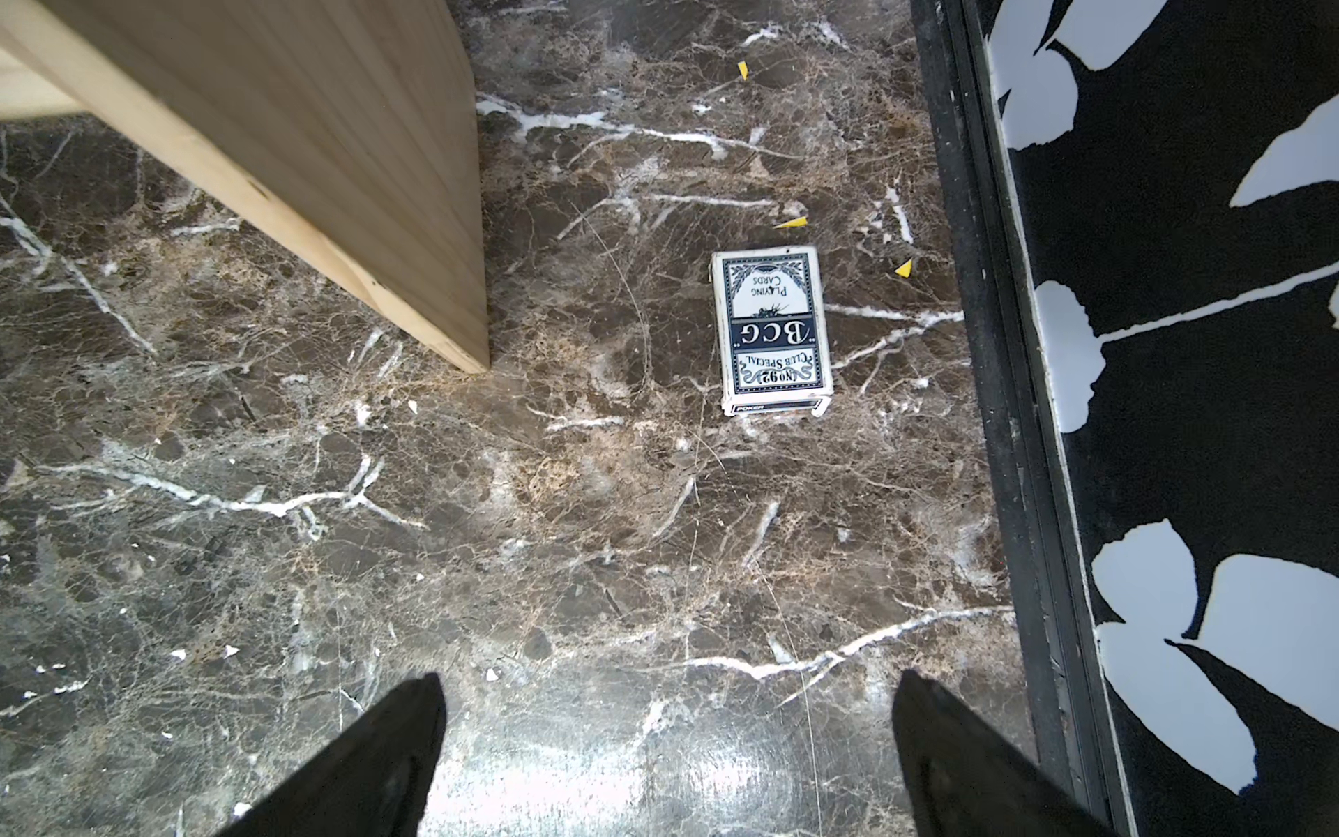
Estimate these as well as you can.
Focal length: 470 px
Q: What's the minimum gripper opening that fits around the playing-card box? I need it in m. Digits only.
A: 0.065
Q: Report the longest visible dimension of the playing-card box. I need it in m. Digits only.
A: 0.094
